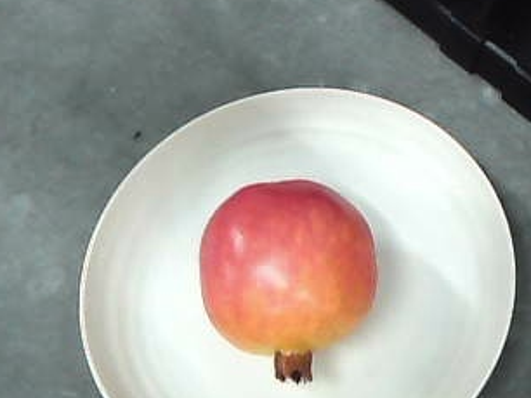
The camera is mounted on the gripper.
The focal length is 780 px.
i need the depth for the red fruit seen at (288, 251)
30.9 centimeters
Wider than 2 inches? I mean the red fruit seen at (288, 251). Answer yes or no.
Yes
